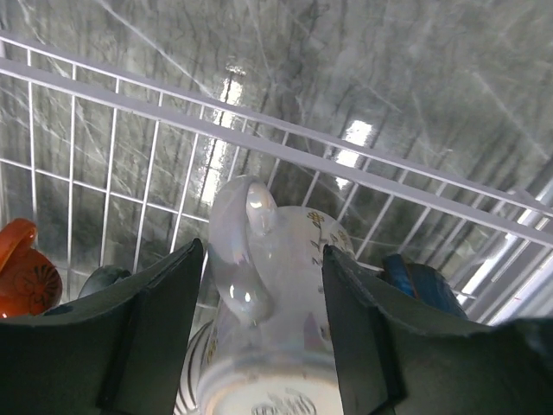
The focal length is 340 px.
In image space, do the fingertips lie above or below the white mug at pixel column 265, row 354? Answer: Above
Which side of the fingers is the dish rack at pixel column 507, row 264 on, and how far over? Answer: Right: 20.7 centimeters
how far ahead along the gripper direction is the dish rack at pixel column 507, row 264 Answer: 7.0 centimeters
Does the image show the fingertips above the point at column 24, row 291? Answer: Yes
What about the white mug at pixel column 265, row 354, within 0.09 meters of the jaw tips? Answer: Yes
